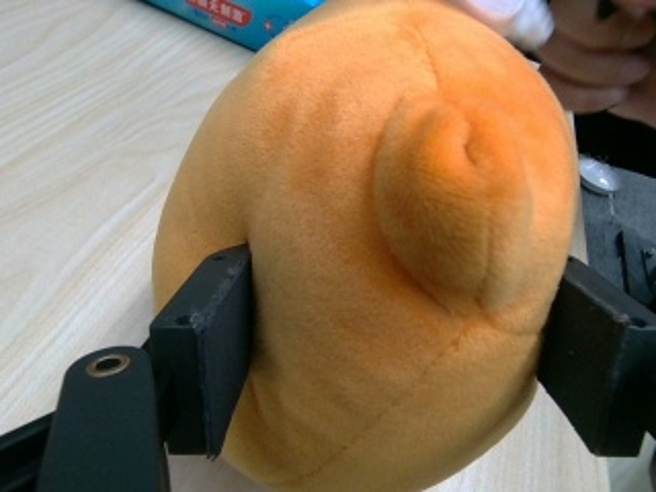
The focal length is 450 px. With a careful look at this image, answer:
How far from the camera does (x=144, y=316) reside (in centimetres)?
17.2

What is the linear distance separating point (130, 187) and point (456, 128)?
187 mm

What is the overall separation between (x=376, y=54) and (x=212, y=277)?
5.0 centimetres

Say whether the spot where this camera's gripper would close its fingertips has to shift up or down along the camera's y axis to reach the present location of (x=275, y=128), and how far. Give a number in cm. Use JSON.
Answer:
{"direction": "up", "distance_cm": 2.8}

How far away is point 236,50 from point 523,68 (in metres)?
0.289

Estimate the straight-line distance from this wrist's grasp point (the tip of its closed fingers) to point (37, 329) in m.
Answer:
0.130

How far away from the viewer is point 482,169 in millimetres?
65

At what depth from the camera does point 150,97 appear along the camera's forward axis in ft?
0.874

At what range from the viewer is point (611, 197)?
4.724 feet

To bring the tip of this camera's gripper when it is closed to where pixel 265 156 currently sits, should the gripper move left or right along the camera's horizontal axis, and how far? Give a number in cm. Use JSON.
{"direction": "left", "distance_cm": 2.6}

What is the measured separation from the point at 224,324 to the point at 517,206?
0.164ft

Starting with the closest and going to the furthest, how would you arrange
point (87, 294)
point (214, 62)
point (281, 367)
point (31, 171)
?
point (281, 367) → point (87, 294) → point (31, 171) → point (214, 62)

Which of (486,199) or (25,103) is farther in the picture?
(25,103)

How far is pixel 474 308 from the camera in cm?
7.1

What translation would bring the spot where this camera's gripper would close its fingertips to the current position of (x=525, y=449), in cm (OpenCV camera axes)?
(5.9, 7.0, 5.1)

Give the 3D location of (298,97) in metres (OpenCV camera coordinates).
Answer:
(-0.005, -0.027, 0.080)

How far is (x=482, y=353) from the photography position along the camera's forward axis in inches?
2.84

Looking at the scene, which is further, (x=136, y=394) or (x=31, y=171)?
(x=31, y=171)

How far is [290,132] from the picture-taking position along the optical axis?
0.079 metres

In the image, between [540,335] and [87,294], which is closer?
[540,335]

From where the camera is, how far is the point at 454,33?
81 millimetres

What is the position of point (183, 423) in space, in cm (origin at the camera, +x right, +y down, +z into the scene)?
(-2.2, 2.8, 7.0)

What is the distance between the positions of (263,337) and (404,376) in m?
0.028

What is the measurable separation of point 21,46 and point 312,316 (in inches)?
11.99

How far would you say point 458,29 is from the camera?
0.082m

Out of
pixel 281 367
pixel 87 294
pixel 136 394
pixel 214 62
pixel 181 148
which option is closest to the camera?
pixel 136 394

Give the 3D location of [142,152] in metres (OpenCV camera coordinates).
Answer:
(-0.096, -0.048, 0.233)
